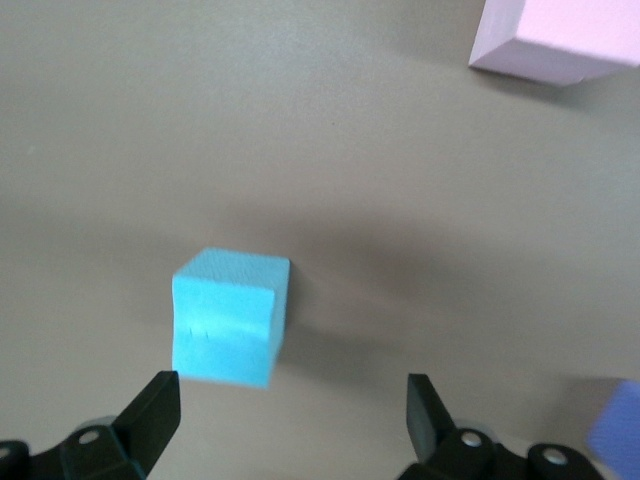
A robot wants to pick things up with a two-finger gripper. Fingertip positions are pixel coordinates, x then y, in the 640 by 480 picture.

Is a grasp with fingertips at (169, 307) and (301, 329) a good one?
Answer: Yes

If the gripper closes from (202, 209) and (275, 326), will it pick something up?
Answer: No

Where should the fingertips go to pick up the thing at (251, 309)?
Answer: [[171, 299], [298, 324]]

